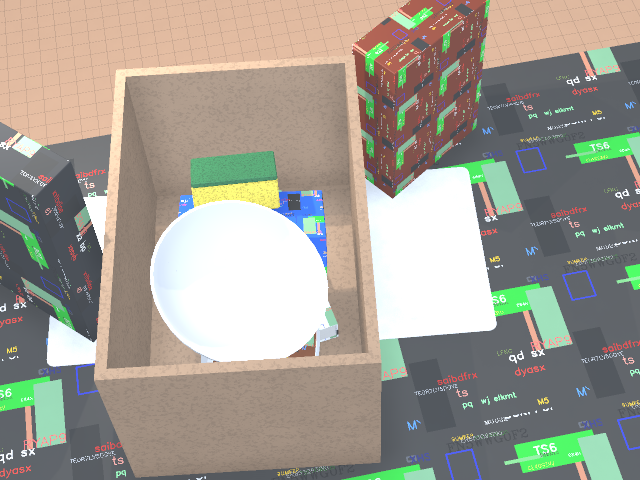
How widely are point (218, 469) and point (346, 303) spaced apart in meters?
0.246

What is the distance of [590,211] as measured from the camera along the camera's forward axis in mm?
1398

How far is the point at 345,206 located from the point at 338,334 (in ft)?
0.590

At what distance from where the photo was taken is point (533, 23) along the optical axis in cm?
272.4

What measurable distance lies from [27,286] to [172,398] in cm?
31.8

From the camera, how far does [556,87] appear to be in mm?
1513

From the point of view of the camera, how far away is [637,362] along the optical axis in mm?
1280

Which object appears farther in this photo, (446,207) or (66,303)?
(446,207)

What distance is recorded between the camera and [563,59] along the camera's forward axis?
5.053 feet

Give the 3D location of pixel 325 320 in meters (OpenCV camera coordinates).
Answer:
(0.006, 0.089, 1.285)

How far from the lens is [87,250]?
1217mm

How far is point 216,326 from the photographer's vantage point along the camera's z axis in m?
1.138

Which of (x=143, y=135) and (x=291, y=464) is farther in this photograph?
(x=143, y=135)

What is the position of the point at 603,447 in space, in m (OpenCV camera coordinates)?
(0.300, 0.219, 1.224)

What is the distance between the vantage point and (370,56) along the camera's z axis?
1252 mm

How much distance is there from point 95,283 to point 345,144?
1.099 ft

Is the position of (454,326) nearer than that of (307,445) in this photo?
No
